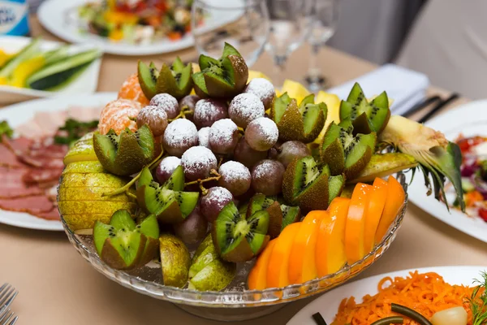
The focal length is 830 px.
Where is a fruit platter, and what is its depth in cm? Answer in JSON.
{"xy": [243, 184], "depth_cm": 64.2}
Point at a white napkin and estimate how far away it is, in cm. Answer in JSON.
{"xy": [392, 84], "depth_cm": 100.4}
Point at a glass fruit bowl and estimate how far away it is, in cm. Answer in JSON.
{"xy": [236, 289], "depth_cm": 62.7}
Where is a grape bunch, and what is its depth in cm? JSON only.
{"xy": [221, 148], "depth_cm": 65.2}
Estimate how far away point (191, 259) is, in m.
0.637
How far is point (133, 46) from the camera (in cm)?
119.0
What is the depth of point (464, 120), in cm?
95.3
